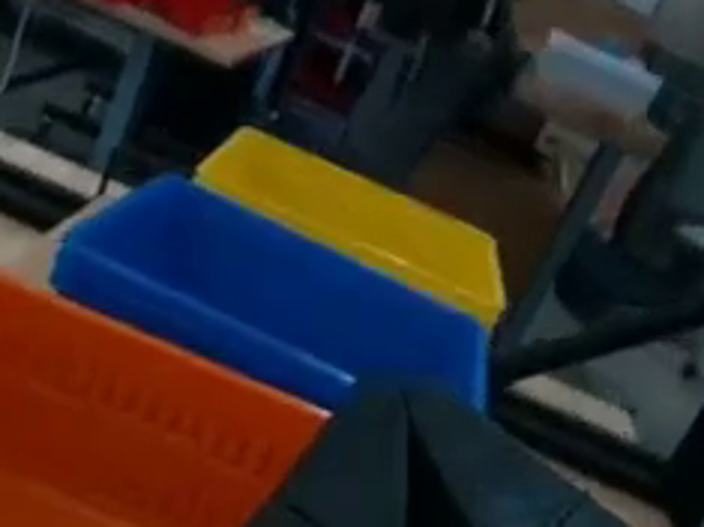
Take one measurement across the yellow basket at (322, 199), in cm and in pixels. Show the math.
Real size ≈ 16.6 cm
Edge pixels: (220, 147), (501, 288)
Size in pixels = √((501 - 220)² + (288 - 147)²) = 314 px
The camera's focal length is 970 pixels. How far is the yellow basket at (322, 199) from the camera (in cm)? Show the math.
Depth = focal length × real size / size in pixels = 970 × 16.6 / 314 = 51.3 cm
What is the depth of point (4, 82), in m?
3.91
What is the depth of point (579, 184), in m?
2.55
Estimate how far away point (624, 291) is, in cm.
295.5
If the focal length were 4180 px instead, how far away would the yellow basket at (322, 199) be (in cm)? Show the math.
Depth = focal length × real size / size in pixels = 4180 × 16.6 / 314 = 221.0 cm
